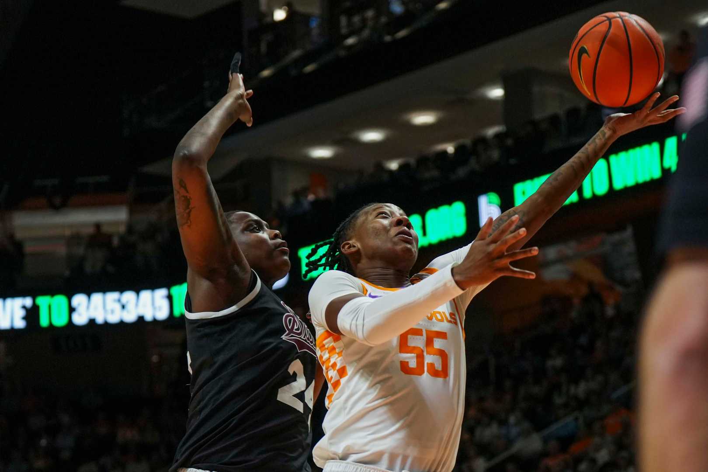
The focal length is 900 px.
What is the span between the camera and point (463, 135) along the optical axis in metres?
18.5

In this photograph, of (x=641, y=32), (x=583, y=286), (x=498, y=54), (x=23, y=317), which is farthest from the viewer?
(x=583, y=286)

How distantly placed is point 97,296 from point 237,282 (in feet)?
46.9

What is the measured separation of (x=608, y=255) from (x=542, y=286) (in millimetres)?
1741

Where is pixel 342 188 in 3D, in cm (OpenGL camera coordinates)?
(-18, 77, -1465)

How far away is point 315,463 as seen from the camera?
2.97 meters

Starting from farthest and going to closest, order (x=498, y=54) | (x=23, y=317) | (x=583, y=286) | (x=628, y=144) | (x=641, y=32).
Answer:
(x=583, y=286) > (x=23, y=317) > (x=498, y=54) > (x=628, y=144) > (x=641, y=32)

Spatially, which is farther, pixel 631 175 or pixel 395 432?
pixel 631 175

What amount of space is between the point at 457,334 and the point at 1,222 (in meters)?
18.8

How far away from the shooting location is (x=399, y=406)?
2771 mm

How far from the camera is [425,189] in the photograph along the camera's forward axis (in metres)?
12.2

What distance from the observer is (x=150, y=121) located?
16.9 meters

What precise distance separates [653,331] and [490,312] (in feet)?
59.9

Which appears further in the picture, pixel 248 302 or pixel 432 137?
pixel 432 137

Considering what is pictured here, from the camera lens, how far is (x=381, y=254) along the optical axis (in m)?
3.09

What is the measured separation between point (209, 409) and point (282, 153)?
54.3ft

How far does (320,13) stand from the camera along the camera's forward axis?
15969mm

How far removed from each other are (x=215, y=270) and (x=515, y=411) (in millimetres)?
9184

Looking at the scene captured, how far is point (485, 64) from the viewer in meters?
14.6

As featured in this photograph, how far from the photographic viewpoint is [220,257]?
296 centimetres

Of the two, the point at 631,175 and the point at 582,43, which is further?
the point at 631,175

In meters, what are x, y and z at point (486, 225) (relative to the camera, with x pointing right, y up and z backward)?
(0.33, 0.03, -2.23)

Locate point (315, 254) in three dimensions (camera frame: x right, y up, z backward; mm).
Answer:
(-156, -73, -3652)
